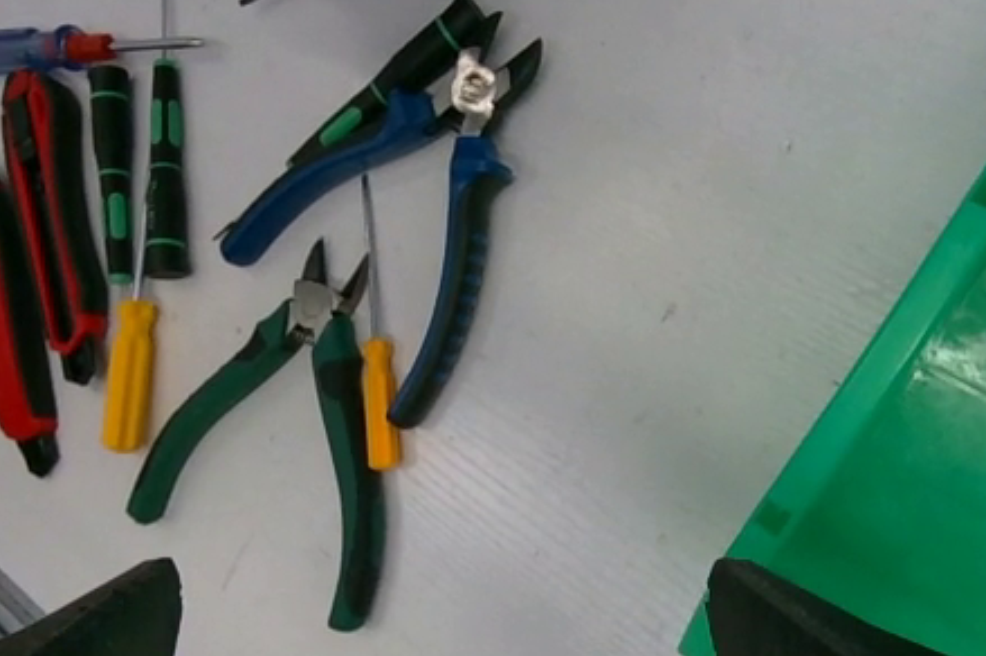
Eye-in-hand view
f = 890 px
Image-space vertical direction needed to move the green container tray located at [966, 502] onto the dark green stubby screwdriver located at [167, 223]: up or down?
up
depth check: moving the green container tray located at [966, 502] to the dark green stubby screwdriver located at [167, 223], does it go closer to the camera or farther from it?
farther
In this photo, is the dark green stubby screwdriver located at [167, 223] on the left or the right side of the gripper?
left
Which way across the photo must the dark green stubby screwdriver located at [167, 223] be dragged so that it reaches the green container tray located at [966, 502]? Answer right or left.
right
